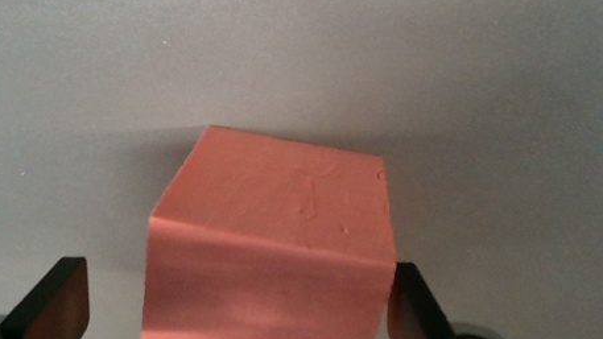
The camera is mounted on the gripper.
How far is the pink block from the end of the gripper fingers?
(A) 8.7 cm (B) 1.3 cm (C) 4.6 cm (D) 2.4 cm

(C) 4.6 cm

